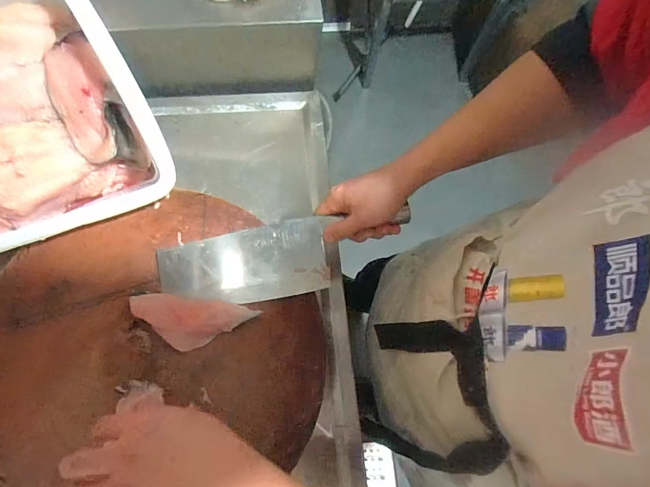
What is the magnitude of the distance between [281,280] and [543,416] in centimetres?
29.8

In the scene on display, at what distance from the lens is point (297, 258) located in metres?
0.484

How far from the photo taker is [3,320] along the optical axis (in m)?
0.421

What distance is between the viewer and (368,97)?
1.917 m

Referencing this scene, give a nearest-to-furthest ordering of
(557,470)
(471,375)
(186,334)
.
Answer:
(557,470), (471,375), (186,334)

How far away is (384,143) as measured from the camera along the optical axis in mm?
1705

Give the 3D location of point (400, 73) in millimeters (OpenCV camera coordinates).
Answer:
(344, -813, 1940)

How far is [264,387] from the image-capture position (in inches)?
17.47

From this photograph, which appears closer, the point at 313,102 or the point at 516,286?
the point at 516,286

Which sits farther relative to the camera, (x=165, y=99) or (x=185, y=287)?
(x=165, y=99)

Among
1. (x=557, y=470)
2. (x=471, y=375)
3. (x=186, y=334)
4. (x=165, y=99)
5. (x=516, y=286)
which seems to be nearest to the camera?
(x=557, y=470)

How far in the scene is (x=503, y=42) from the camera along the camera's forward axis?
162.9 cm

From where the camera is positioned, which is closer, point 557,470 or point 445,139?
point 557,470

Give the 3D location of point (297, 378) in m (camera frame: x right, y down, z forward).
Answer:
(-0.036, 0.159, 0.453)

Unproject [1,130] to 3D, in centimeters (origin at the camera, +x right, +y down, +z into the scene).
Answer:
(-41.0, -14.3, 44.8)

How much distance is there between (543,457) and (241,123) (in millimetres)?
607

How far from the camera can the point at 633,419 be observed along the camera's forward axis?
19.7 centimetres

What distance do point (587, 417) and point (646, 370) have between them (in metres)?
0.040

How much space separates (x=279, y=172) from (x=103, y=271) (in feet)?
1.039

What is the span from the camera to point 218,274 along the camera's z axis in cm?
47.1

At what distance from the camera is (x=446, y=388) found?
402 millimetres

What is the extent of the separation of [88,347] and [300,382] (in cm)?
25.5

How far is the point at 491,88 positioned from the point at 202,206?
35.8 cm
